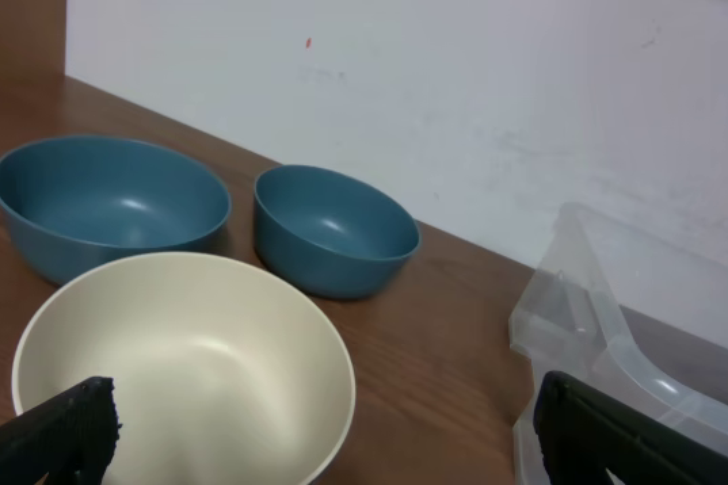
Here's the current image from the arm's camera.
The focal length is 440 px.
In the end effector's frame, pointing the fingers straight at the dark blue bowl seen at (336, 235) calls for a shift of 2.2 cm right and 14.1 cm down.
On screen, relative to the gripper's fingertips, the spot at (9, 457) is lower.
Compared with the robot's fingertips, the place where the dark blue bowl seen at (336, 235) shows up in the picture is higher.
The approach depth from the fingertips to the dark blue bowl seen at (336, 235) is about 38.2 cm.
